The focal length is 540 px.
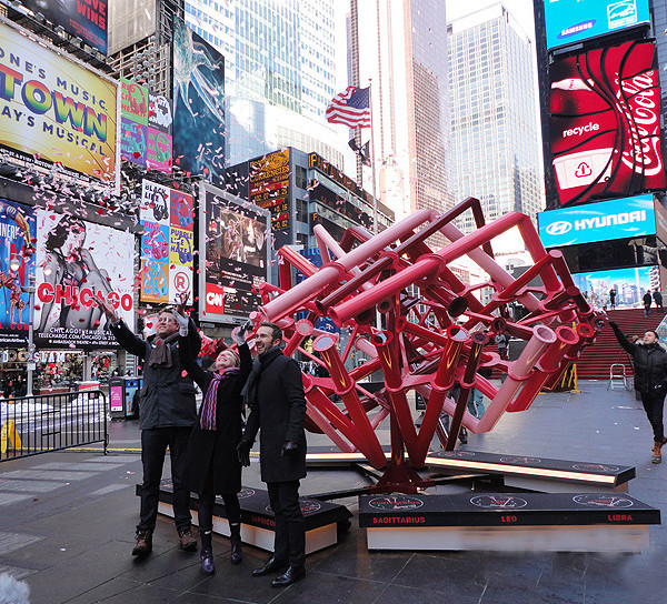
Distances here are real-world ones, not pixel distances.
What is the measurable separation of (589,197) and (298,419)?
46823 mm

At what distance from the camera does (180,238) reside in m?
41.6

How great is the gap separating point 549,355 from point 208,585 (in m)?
4.31

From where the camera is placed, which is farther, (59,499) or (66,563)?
(59,499)

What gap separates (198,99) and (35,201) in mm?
25130

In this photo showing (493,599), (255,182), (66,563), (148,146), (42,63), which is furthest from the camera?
(255,182)

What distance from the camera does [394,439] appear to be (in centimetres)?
624

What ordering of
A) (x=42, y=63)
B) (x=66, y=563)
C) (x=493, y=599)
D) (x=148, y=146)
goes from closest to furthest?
(x=493, y=599), (x=66, y=563), (x=42, y=63), (x=148, y=146)

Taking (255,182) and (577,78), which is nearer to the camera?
(577,78)

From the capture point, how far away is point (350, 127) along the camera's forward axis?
78.1ft

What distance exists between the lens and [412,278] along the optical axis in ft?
16.0

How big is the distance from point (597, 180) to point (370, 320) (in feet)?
151

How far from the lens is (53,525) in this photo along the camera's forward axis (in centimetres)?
592

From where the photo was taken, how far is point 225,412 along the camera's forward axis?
183 inches

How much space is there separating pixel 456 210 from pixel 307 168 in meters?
60.6

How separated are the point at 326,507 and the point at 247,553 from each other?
80 centimetres

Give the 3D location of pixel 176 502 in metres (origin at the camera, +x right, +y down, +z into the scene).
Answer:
(-1.47, 1.87, 5.03)

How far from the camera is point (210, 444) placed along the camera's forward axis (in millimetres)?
4562

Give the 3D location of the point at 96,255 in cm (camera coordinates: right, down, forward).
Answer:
(-1414, -275, 3209)

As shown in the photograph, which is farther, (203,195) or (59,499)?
(203,195)

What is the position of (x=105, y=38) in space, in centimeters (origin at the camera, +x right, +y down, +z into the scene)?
(-1520, -1757, 3584)

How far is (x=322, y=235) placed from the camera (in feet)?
24.4

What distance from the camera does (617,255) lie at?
4766 centimetres
